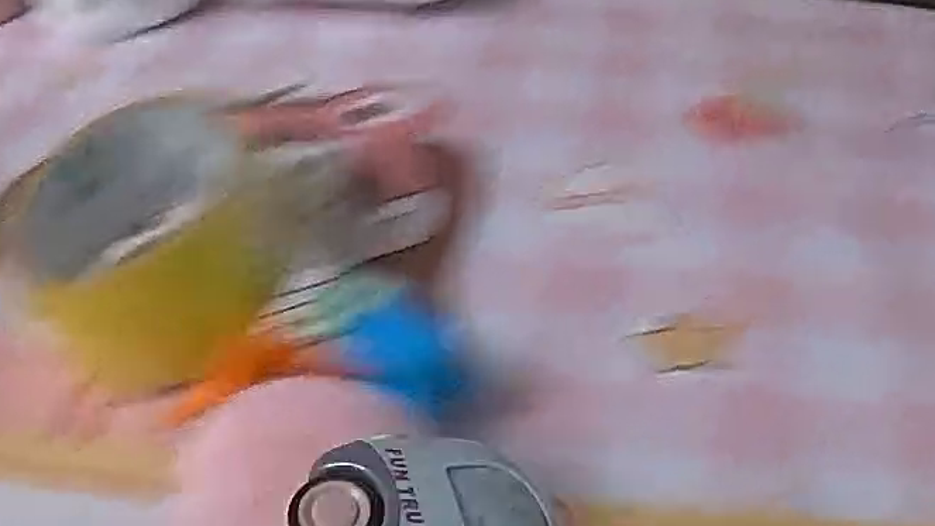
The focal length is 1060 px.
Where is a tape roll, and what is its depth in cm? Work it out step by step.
Pixel: (172, 244)
Endpoints: (60, 335), (245, 149)
Size in the image = √((245 − 60)² + (335 − 149)²) = 262 px
Real size ≈ 7.5 cm
Depth = focal length × real size ÷ size in the image = 1060 × 7.5 ÷ 262 = 30.3 cm
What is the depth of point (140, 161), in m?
0.343
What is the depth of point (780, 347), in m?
0.301
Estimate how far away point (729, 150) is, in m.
0.385
